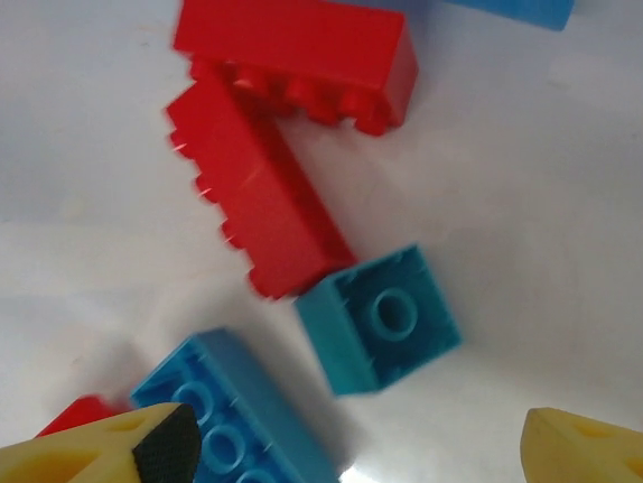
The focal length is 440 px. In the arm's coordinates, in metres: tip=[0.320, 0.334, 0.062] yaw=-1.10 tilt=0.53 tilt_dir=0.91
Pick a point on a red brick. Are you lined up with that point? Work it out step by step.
Red brick: pixel (259, 196)
Going straight down, the gripper lands at: (374, 403)
Gap right in the picture ≈ -0.030 m
Gap up in the picture ≈ 0.053 m
Picture right, in the arm's axes = (cos(yaw), sin(yaw)) = (cos(-1.10), sin(-1.10)) = (0.454, -0.891)
Picture up, in the arm's axes = (-sin(yaw), cos(yaw)) = (0.891, 0.454)
Move = gap right * picture right + gap up * picture up = -0.030 * (0.454, -0.891) + 0.053 * (0.891, 0.454) = (0.034, 0.051) m
Target = tip + move = (0.320, 0.334) + (0.034, 0.051) = (0.354, 0.385) m
Length of the move = sqrt(0.034^2 + 0.051^2) = 0.061 m
Lined up (within 0.02 m)? 0.061 >= 0.02, so no
